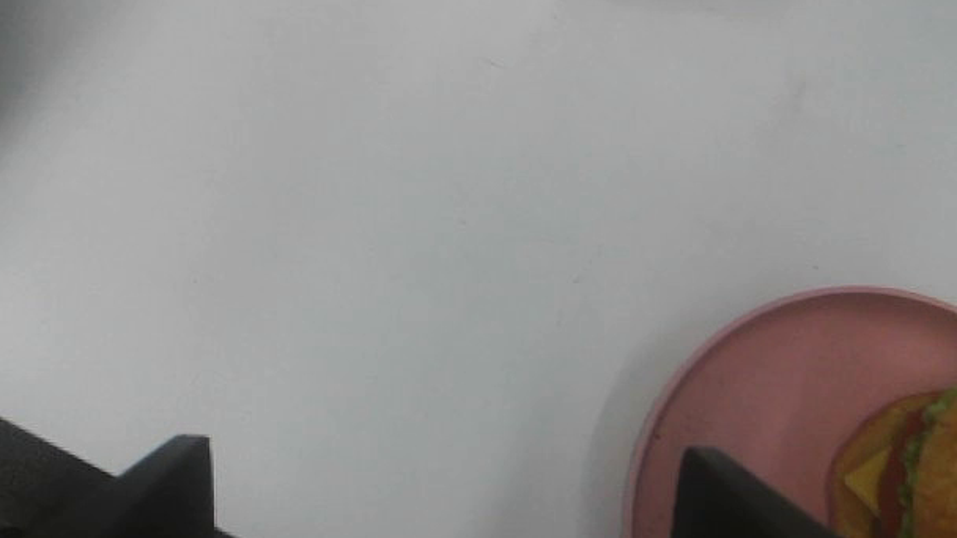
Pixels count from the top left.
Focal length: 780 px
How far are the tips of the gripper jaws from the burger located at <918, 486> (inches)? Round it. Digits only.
9
